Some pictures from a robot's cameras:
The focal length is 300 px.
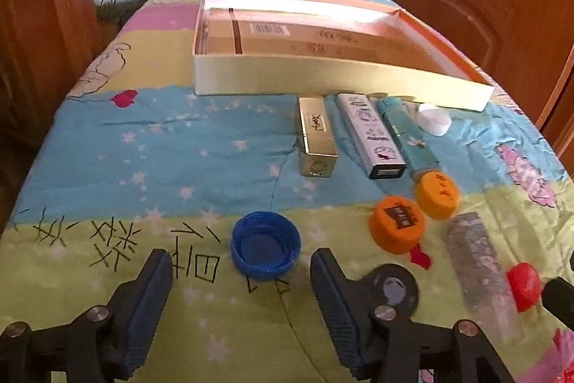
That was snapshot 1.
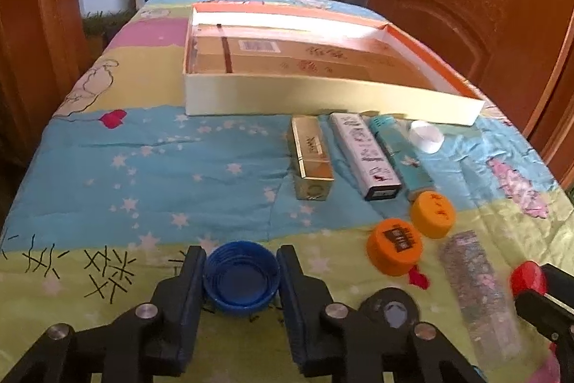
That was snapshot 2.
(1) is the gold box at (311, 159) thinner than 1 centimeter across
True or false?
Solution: False
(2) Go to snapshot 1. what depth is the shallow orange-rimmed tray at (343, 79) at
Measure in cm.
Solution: 21.4
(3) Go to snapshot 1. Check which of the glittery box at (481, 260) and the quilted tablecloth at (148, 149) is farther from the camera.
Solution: quilted tablecloth
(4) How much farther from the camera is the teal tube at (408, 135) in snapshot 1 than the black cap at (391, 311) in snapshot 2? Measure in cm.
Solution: 7.7
